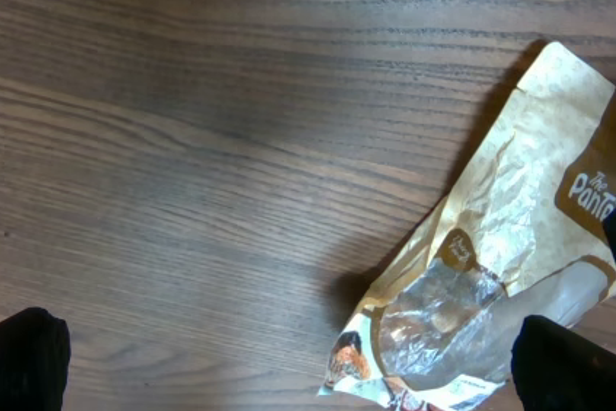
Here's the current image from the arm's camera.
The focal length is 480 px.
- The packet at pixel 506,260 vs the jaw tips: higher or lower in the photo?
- Higher
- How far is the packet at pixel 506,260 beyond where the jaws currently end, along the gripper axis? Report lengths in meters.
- ~0.152m
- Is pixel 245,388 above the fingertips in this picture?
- No
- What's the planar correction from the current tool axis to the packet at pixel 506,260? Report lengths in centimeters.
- Right: 12.8cm and down: 9.6cm
